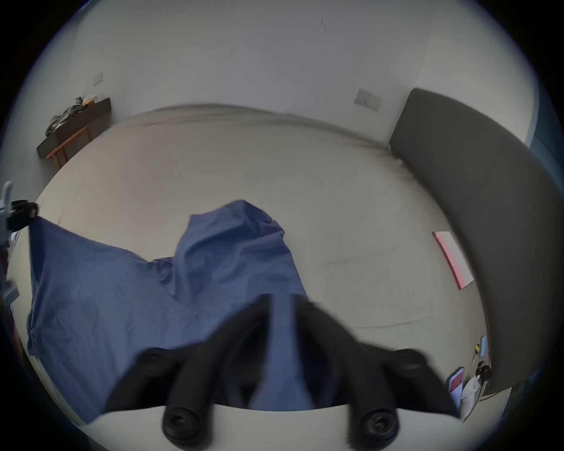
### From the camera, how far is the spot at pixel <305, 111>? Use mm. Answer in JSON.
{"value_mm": 871}

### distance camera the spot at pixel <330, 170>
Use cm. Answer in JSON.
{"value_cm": 48.0}

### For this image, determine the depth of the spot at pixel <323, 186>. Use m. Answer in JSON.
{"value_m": 0.413}

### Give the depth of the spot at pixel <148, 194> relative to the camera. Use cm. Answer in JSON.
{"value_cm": 29.6}

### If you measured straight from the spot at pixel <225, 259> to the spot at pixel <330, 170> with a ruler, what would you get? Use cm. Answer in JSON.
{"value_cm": 40.7}

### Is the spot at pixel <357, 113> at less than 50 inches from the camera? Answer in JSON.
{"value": true}

